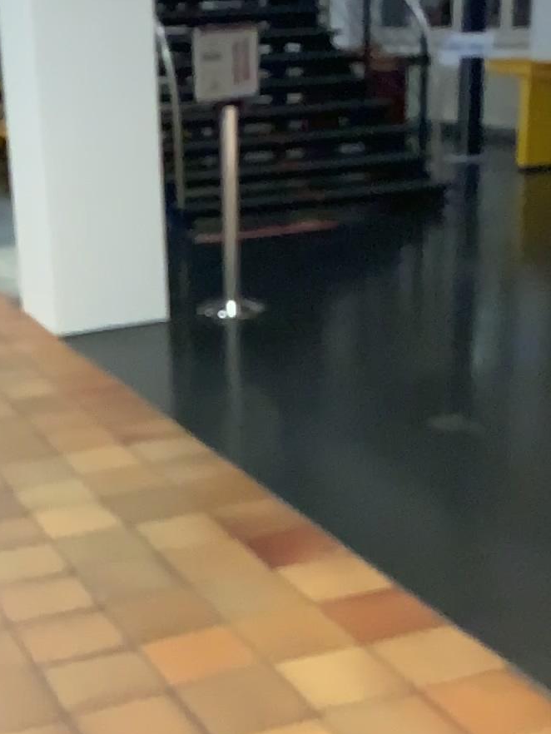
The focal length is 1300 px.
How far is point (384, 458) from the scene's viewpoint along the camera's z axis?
14.5ft

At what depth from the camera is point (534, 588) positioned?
3.43 meters

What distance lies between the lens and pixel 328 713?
9.26 ft

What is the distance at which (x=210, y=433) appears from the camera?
4.73 meters

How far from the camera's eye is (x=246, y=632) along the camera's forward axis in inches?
126

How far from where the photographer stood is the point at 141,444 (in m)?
4.57

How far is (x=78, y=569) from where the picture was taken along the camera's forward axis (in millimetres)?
3585
